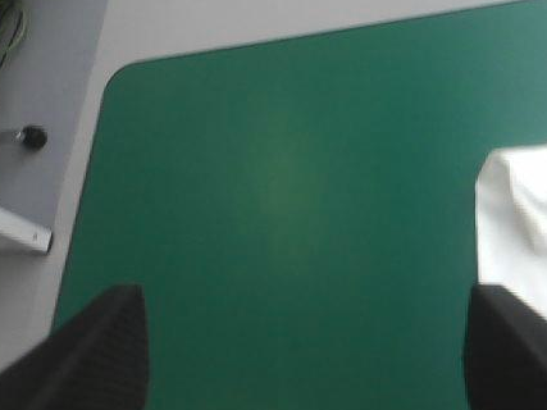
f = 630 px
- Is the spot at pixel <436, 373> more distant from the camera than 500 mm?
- No
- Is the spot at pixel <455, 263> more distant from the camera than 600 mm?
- No
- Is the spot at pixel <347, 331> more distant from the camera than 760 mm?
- No
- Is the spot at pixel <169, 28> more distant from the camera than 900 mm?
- Yes
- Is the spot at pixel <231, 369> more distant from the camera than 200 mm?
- Yes
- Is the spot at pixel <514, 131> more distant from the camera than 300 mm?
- Yes
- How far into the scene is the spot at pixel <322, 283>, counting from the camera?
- 434 mm
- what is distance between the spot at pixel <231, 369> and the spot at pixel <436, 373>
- 137 mm
